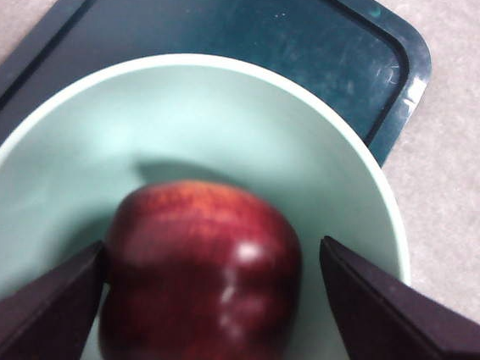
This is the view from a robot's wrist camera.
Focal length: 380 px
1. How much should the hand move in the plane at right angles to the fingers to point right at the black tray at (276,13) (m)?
Right by 0.029 m, then up by 0.071 m.
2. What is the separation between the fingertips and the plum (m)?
0.024 m.
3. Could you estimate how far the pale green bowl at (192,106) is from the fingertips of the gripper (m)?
0.049 m.
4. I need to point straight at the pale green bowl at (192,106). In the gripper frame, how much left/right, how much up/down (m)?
Left by 0.009 m, then up by 0.041 m.
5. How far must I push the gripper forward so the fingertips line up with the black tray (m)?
0.091 m.
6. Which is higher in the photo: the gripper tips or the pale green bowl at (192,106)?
The pale green bowl at (192,106).
